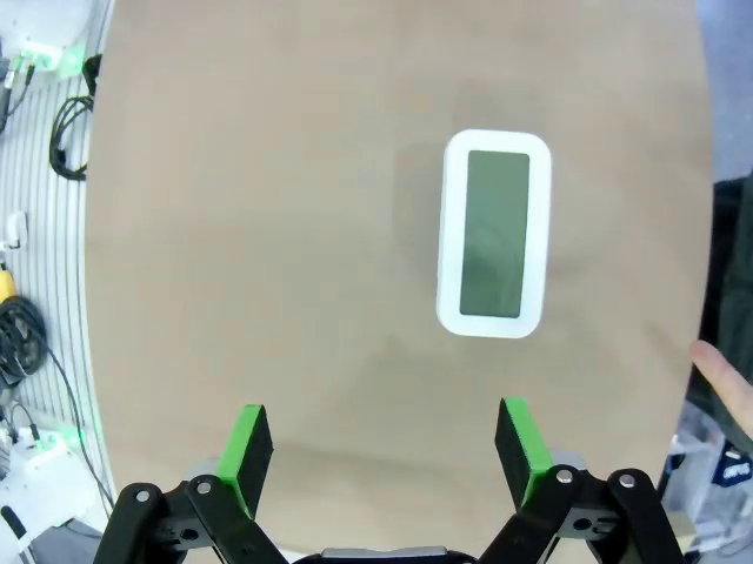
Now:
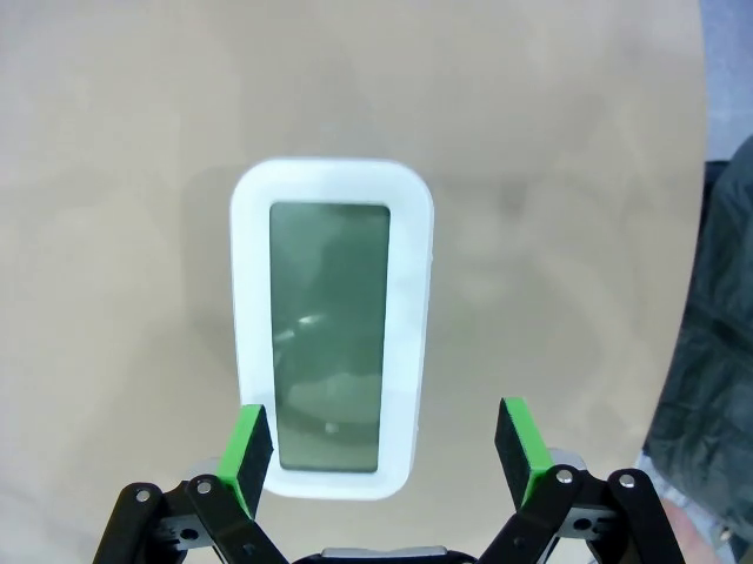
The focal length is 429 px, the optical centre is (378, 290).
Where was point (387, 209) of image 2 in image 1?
[528, 156]
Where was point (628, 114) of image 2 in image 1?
[659, 119]
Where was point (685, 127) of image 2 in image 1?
[699, 127]
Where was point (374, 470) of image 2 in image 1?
[517, 316]
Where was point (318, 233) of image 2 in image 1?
[493, 167]
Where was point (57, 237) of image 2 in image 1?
[296, 181]
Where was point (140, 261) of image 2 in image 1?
[363, 197]
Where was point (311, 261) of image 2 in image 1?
[489, 182]
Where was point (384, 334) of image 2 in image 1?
[527, 224]
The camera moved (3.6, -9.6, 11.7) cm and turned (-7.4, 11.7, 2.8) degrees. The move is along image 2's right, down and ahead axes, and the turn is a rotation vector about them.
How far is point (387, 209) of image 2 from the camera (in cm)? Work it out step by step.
In image 1: (528, 156)
Lens distortion: too large to triangulate
Depth by eye ≈ 14.1 cm
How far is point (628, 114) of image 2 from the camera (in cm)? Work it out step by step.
In image 1: (659, 119)
Lens distortion: too large to triangulate
Depth by eye ≈ 17.6 cm
